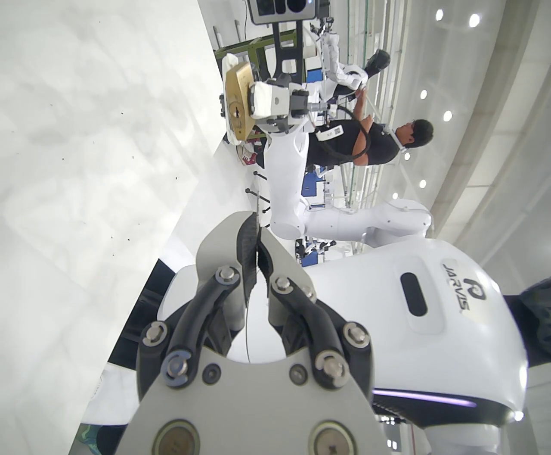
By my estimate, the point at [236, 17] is 221.7cm from the camera.
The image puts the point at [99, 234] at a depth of 25.4cm.
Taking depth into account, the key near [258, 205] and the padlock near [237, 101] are 283.5cm apart.
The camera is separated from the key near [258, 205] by 296.1cm.
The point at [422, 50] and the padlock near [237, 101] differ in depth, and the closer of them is the padlock near [237, 101].
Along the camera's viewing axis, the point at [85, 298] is 23.3cm out.
